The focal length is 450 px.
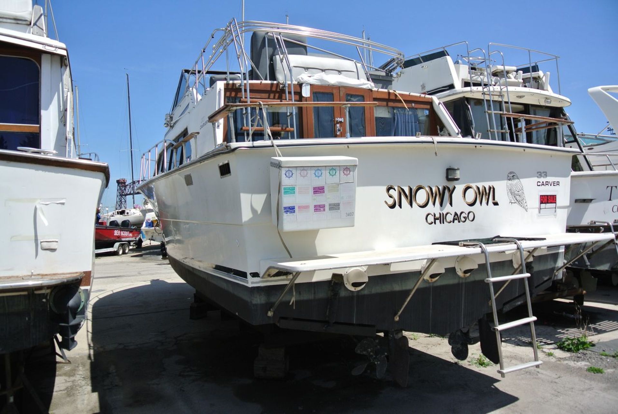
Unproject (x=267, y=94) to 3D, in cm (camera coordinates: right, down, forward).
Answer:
(-42, -113, 457)

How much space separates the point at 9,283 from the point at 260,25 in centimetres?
290

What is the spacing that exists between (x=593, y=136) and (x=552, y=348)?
20.2 feet

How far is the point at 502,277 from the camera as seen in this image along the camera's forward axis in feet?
11.0

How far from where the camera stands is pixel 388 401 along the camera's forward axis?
3869 millimetres

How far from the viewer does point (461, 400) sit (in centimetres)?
385

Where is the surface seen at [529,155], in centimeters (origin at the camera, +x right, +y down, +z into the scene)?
(215, -50, 442)

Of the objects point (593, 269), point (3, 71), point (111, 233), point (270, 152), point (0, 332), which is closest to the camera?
point (0, 332)

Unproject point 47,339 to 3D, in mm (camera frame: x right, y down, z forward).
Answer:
(-1627, 827, 2818)

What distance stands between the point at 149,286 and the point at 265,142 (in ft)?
24.3

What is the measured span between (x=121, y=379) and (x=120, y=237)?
15214 millimetres

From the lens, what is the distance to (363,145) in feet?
11.5

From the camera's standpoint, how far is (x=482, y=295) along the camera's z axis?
13.3 ft

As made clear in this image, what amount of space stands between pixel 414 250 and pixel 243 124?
6.64ft

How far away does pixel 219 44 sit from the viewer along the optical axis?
4.85 metres

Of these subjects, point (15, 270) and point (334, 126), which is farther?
point (334, 126)

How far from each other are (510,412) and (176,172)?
375cm

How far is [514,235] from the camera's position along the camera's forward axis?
437 centimetres

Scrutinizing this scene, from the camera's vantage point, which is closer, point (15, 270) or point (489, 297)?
point (15, 270)

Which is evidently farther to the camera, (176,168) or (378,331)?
(176,168)

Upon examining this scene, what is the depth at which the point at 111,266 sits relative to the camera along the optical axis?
46.9 ft

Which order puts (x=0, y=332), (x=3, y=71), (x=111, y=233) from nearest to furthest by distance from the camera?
(x=0, y=332) < (x=3, y=71) < (x=111, y=233)

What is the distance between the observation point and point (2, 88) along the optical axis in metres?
3.90
